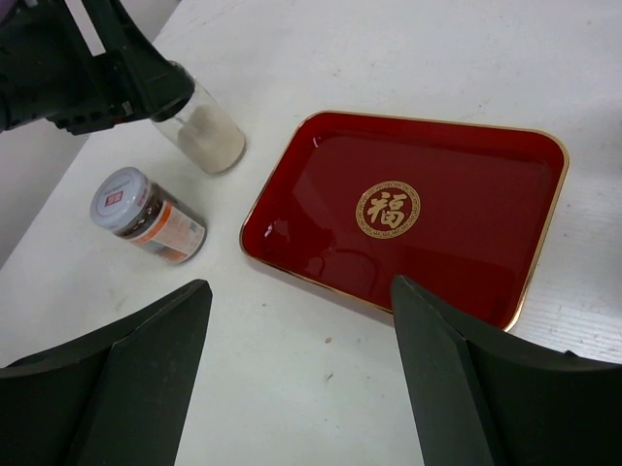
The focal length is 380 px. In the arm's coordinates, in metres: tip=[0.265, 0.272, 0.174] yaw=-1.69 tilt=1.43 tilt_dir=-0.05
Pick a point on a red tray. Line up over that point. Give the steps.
Red tray: pixel (370, 198)
Going straight down, the gripper lands at: (397, 365)
Error right in the picture ~ -0.005 m
Error up in the picture ~ 0.141 m
Picture right, in the arm's axes = (cos(yaw), sin(yaw)) = (cos(-1.69), sin(-1.69)) = (-0.119, -0.993)
Picture up, in the arm's axes = (-sin(yaw), cos(yaw)) = (0.993, -0.119)
Move = error right * picture right + error up * picture up = -0.005 * (-0.119, -0.993) + 0.141 * (0.993, -0.119) = (0.141, -0.012) m
Target = tip + move = (0.265, 0.272) + (0.141, -0.012) = (0.406, 0.260) m
Distance to move = sqrt(0.141**2 + (-0.012)**2) = 0.142 m
Lined up to begin with (within 0.02 m)? 0.142 >= 0.02, so no
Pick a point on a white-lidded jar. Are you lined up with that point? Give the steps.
White-lidded jar: pixel (130, 206)
Going straight down, the gripper lands at: (397, 365)
Error right in the picture ~ -0.191 m
Error up in the picture ~ 0.132 m
Picture right, in the arm's axes = (cos(yaw), sin(yaw)) = (cos(-1.69), sin(-1.69)) = (-0.119, -0.993)
Picture up, in the arm's axes = (-sin(yaw), cos(yaw)) = (0.993, -0.119)
Move = error right * picture right + error up * picture up = -0.191 * (-0.119, -0.993) + 0.132 * (0.993, -0.119) = (0.154, 0.174) m
Target = tip + move = (0.265, 0.272) + (0.154, 0.174) = (0.419, 0.446) m
Distance to move = sqrt(0.154**2 + 0.174**2) = 0.232 m
Lined up (within 0.02 m)? 0.232 >= 0.02, so no
